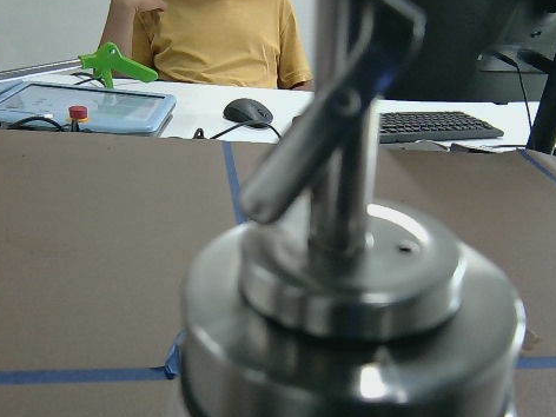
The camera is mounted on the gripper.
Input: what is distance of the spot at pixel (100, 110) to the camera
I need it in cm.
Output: around 95.6 cm
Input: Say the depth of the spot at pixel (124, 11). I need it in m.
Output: around 1.415 m
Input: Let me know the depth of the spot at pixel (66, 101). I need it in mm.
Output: around 975 mm
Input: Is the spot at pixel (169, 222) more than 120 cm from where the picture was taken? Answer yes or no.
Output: no
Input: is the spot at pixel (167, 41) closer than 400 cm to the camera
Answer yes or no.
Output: yes
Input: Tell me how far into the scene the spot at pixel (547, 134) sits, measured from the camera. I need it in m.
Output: around 0.831 m
